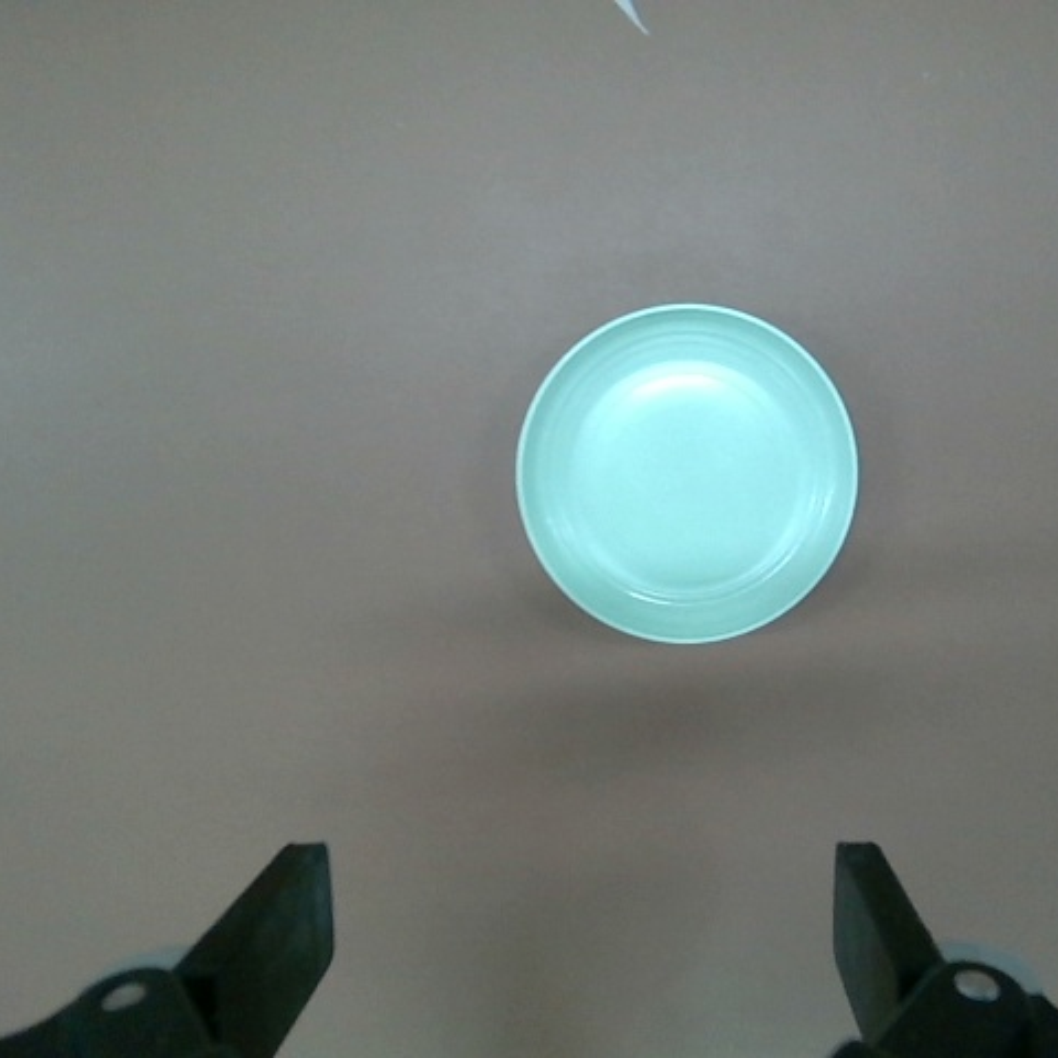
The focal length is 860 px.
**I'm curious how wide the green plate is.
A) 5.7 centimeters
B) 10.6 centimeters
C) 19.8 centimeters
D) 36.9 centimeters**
C

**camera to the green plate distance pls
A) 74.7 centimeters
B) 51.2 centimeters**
B

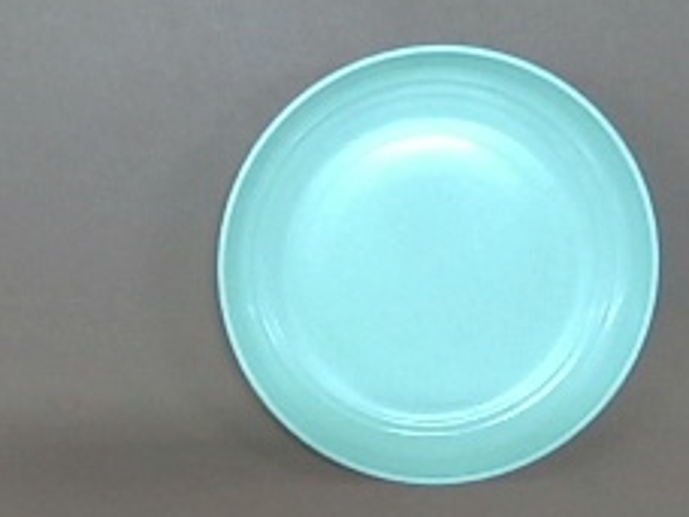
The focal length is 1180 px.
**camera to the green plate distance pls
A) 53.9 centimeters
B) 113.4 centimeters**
A

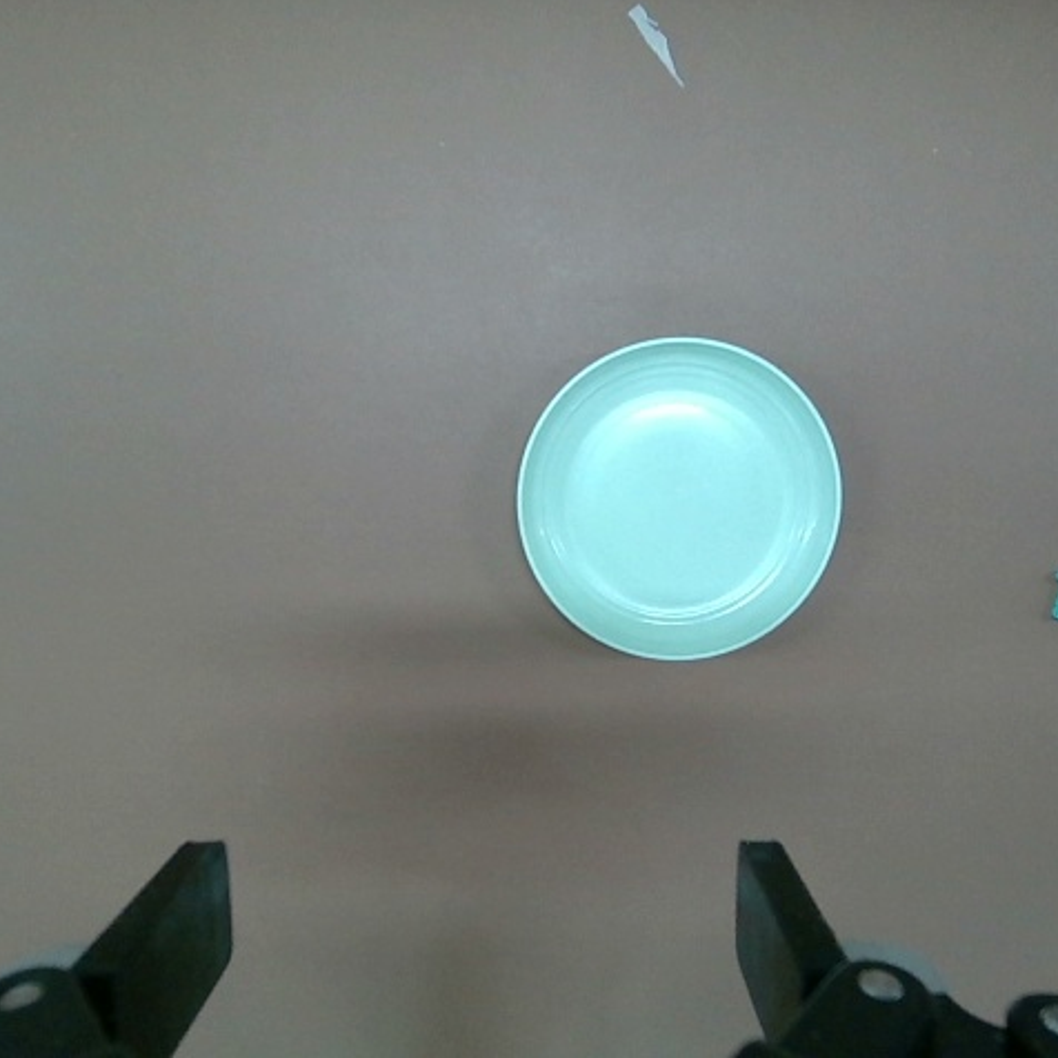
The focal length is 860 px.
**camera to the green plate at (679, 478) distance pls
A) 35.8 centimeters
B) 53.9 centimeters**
B

